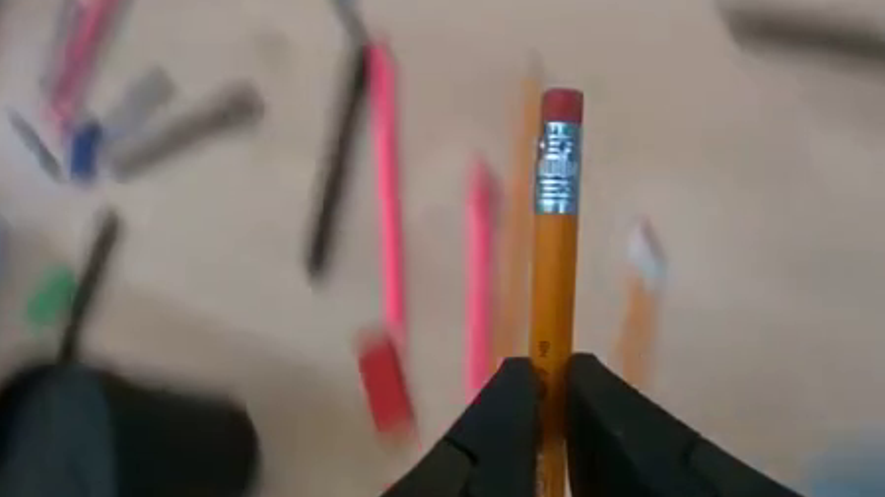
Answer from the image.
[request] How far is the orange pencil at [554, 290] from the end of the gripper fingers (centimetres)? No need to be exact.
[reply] 2 cm.
